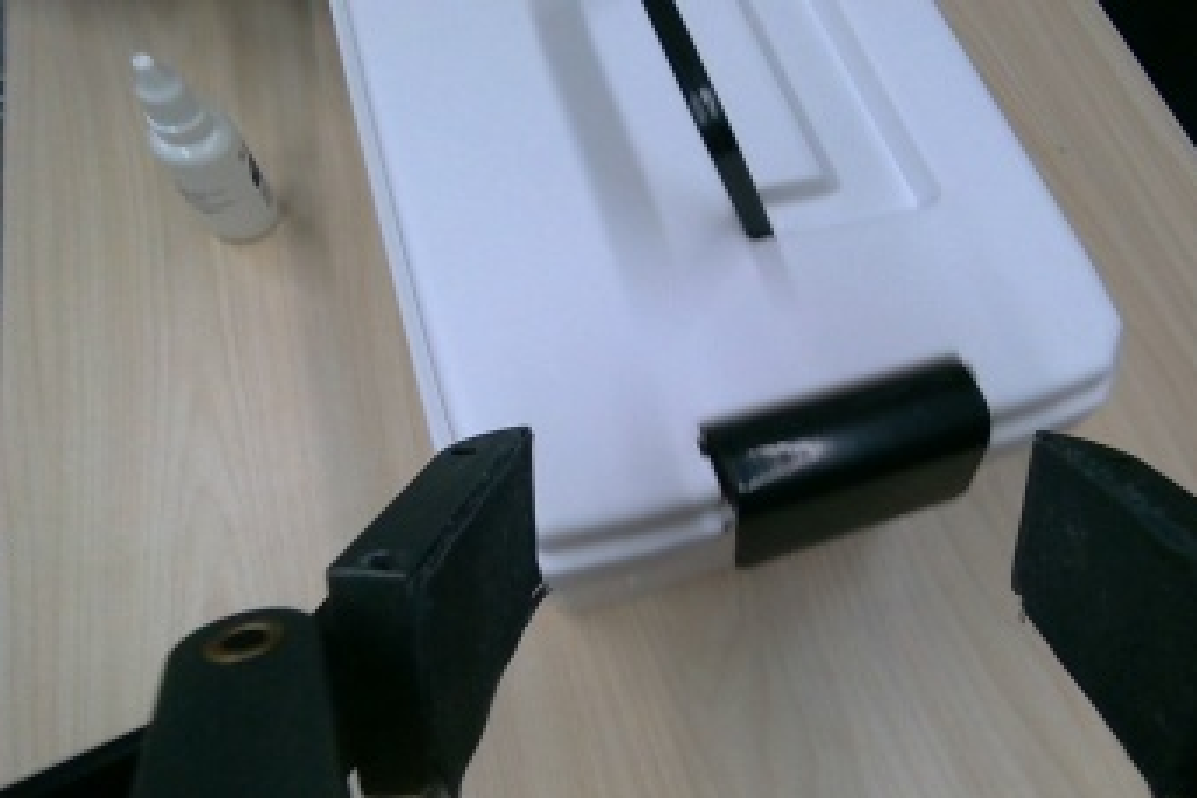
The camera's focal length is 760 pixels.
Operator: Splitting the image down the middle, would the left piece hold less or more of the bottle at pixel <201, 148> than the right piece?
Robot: More.
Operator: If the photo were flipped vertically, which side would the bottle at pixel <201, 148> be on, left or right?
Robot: Left.
